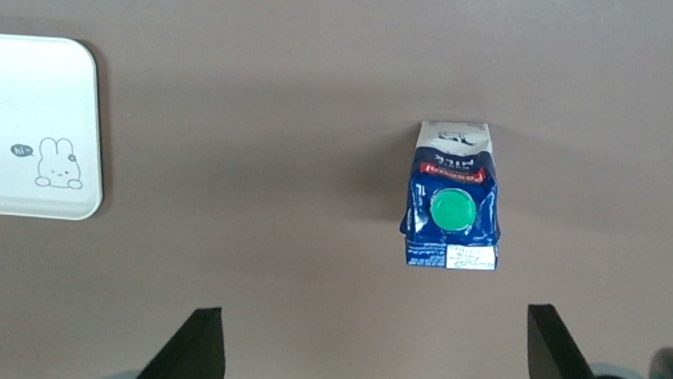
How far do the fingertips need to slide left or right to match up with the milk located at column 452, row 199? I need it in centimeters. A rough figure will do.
5 cm to the right
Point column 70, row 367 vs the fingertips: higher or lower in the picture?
lower
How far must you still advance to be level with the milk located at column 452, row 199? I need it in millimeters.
~229 mm
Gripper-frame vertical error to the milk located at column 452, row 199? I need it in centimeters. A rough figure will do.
2 cm down
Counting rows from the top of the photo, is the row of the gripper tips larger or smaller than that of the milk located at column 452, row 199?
larger
